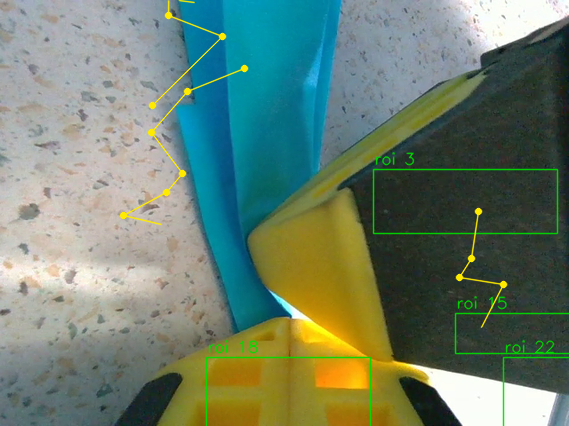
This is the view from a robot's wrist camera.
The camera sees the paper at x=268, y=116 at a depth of 10.0 centimetres.
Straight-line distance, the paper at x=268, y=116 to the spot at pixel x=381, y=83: 6.3 centimetres.
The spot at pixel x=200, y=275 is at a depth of 8.9 centimetres.
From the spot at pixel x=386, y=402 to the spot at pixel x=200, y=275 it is 5.3 centimetres.
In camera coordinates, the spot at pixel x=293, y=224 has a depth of 6.9 centimetres.
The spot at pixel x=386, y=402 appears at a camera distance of 5.7 centimetres.
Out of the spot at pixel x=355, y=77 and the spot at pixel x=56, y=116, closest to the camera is the spot at pixel x=56, y=116.
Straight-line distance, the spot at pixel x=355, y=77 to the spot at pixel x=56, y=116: 9.9 centimetres.
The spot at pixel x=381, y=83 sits 13.8 centimetres from the camera.
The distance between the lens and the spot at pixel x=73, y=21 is 8.4 centimetres.
